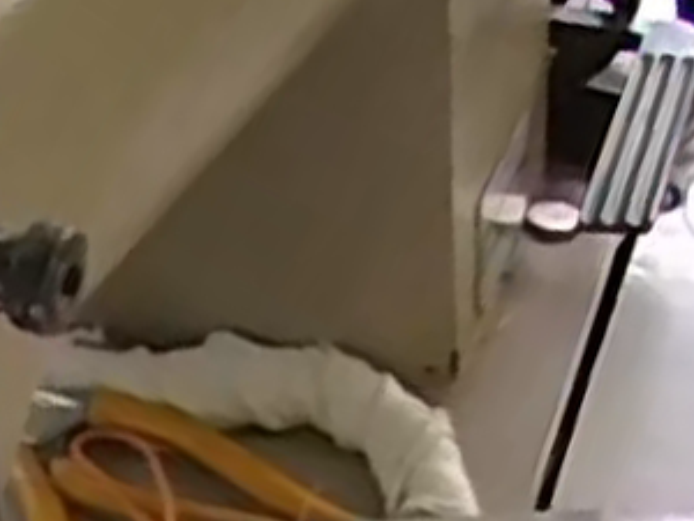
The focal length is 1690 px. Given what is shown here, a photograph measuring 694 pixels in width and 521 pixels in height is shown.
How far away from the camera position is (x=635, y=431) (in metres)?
0.473

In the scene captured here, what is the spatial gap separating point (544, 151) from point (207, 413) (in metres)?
0.160

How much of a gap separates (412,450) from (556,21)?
0.614 ft

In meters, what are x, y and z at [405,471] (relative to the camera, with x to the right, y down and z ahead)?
(0.015, 0.054, 0.443)

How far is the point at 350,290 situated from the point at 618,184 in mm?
89

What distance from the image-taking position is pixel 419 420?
0.449 meters

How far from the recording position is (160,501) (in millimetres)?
431

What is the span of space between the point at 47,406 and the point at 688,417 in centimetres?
17.9

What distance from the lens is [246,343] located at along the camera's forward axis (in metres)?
0.475

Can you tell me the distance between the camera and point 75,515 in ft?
1.433

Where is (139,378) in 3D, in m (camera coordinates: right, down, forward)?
(-0.057, 0.033, 0.468)

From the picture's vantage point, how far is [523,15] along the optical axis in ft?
1.853

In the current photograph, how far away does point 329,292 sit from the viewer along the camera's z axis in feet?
1.531

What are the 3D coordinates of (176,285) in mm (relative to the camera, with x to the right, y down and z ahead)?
(-47, 7, 466)

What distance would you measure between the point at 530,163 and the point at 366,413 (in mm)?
137

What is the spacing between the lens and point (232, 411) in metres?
0.469

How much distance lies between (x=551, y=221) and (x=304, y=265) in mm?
129

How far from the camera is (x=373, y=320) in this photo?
47.5 cm
